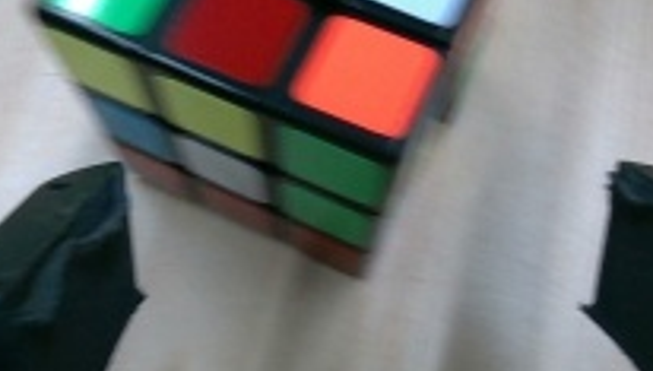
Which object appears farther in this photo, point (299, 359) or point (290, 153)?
point (299, 359)

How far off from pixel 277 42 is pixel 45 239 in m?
0.038

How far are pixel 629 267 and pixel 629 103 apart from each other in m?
0.076

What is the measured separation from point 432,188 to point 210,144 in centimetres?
5.6

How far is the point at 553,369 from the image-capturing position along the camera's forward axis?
0.429ft

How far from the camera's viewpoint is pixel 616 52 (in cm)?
15.9

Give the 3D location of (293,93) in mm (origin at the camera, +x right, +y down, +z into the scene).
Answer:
(-4, -12, 89)

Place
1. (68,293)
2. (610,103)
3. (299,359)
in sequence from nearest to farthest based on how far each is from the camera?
1. (68,293)
2. (299,359)
3. (610,103)

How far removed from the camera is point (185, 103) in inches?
3.88

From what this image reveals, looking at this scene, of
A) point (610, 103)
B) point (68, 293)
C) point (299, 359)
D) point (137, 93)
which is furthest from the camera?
point (610, 103)

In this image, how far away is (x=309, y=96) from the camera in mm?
89

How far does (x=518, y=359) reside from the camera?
132 millimetres

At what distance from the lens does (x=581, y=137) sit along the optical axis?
15.1 cm

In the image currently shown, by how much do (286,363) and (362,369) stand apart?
0.049 ft

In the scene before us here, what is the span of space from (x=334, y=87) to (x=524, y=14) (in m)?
0.091

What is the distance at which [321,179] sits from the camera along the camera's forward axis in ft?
0.329

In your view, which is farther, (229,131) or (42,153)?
(42,153)

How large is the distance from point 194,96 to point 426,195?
0.065m

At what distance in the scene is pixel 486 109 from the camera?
0.504 ft

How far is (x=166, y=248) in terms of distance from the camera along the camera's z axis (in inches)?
5.58

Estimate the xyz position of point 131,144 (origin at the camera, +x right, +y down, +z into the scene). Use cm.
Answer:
(-3.6, -0.7, 12.6)

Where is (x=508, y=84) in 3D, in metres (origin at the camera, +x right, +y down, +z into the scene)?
(0.041, -0.023, 0.156)
